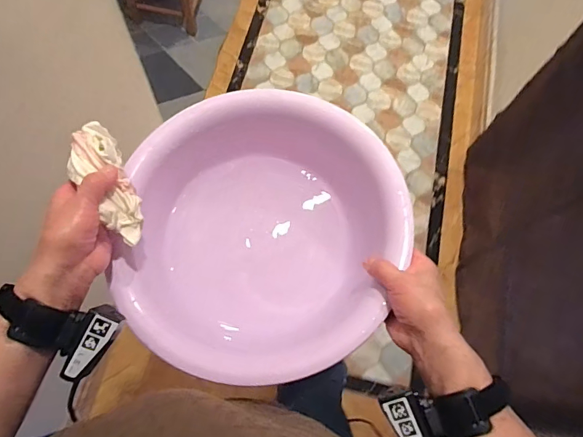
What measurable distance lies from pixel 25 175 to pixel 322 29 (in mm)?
1468

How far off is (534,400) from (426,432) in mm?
680

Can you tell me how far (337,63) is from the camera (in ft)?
5.786

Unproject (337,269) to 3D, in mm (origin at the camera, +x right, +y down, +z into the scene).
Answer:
(61, 68, 565)

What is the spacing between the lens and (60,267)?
37.1 centimetres

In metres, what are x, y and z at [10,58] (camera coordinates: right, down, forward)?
(-0.438, -0.249, 0.632)

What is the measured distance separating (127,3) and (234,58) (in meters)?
0.523

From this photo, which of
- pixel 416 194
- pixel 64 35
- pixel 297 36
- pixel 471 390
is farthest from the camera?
pixel 297 36

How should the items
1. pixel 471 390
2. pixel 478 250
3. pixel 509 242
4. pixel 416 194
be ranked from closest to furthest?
pixel 471 390
pixel 509 242
pixel 478 250
pixel 416 194

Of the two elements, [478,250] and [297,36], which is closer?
[478,250]

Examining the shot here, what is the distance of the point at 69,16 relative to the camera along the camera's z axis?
2.439ft

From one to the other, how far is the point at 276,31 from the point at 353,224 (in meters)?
1.501

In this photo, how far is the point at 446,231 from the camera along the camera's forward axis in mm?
1548

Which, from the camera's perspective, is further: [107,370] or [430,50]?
[430,50]

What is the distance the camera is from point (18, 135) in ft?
2.237

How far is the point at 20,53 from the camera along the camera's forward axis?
2.133 feet

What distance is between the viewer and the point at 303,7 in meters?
1.861

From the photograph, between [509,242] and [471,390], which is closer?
[471,390]

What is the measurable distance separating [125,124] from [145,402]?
83.8cm

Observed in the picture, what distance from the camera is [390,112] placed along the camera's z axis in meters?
1.691

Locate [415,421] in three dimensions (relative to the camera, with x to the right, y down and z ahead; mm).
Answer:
(112, 182, 383)

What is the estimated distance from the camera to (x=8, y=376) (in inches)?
13.83

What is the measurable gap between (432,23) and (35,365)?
201.0 centimetres
